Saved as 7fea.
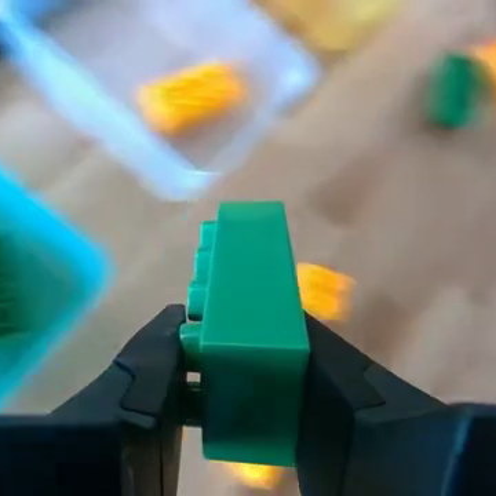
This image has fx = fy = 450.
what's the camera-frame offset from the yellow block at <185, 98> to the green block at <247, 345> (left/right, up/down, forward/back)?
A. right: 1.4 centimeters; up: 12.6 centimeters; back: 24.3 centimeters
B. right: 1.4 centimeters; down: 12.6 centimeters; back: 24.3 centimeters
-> B.
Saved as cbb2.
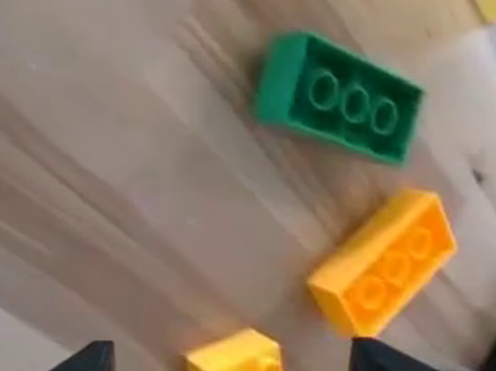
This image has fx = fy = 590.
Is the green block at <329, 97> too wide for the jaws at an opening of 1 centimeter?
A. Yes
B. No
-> A.
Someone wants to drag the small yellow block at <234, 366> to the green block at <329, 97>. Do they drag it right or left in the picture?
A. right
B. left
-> A.
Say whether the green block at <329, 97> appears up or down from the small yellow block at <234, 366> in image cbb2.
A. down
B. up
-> B.
